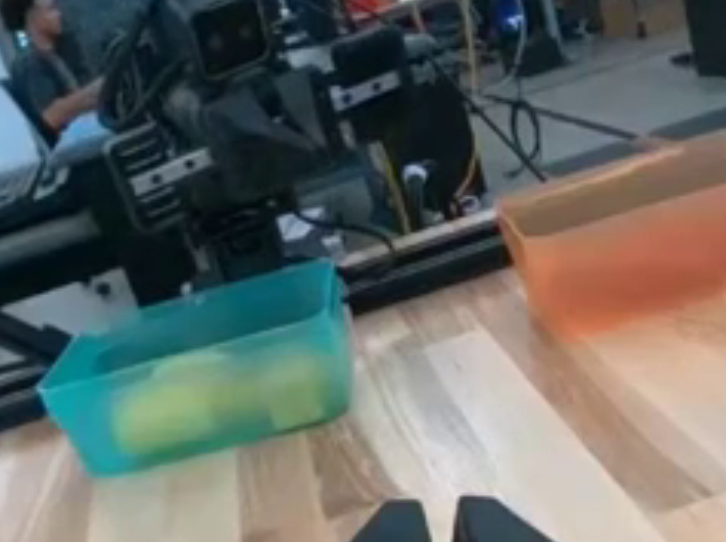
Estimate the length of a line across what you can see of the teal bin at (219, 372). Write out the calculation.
Physical size: about 18.6 cm
Edges: (53, 416), (348, 332)
Size in the image = sqrt((348 - 53)^2 + (416 - 332)^2) = 307 px
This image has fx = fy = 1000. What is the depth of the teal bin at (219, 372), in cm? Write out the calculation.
Distance = focal length * physical size / size in the image = 1000 * 18.6 / 307 = 60.6 cm
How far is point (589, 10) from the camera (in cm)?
444.6
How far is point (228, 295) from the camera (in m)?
0.704
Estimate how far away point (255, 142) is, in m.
0.546
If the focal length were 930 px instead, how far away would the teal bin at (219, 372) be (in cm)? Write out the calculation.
Distance = focal length * physical size / size in the image = 930 * 18.6 / 307 = 56.3 cm
